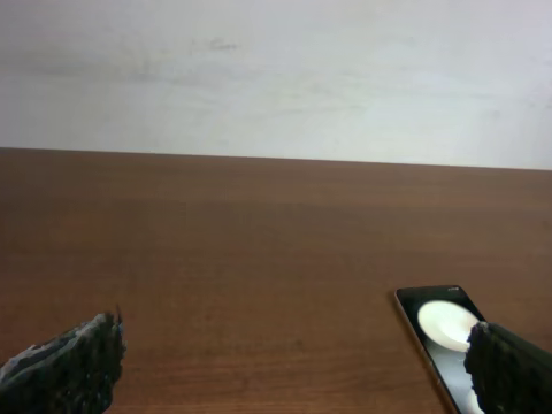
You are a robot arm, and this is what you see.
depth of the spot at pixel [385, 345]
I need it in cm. 30.3 centimeters
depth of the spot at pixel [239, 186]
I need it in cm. 53.4 centimeters
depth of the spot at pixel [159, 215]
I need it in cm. 45.9 centimeters
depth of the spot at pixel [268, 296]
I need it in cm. 34.9 centimeters
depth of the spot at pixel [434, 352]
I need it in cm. 29.2 centimeters
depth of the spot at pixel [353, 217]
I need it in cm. 47.7 centimeters
